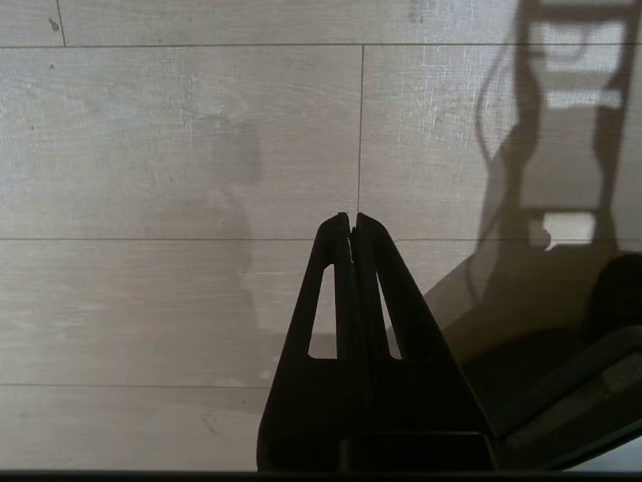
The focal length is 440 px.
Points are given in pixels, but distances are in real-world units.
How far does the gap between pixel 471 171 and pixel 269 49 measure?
235 mm

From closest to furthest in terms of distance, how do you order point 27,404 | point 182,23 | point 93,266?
point 182,23, point 93,266, point 27,404

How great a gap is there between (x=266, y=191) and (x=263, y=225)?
0.038m

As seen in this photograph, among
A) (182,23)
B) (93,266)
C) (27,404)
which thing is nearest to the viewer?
(182,23)

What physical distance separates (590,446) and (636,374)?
5.8 centimetres

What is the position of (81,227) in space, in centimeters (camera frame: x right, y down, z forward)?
(-26.3, -1.5, 47.2)

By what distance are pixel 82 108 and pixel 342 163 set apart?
0.267m

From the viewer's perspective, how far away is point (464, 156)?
44.5cm

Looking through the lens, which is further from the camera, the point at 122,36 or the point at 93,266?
the point at 93,266

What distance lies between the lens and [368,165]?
44.8 cm

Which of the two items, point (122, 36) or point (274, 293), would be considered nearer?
point (122, 36)

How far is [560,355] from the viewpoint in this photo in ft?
1.515

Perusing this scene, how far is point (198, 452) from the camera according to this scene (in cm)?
57.8

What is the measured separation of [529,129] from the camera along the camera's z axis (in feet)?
1.429

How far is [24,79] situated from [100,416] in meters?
0.413

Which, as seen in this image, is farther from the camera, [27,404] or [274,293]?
[27,404]

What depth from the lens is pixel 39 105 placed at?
0.429m

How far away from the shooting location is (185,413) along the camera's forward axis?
556 mm

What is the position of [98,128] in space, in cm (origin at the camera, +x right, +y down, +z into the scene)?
(-22.6, -11.4, 43.7)

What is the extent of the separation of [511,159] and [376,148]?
0.139 meters

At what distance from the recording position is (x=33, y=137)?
17.31 inches

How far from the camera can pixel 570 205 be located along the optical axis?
18.16 inches

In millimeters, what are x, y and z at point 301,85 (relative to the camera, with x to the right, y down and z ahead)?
(-19, -151, 422)
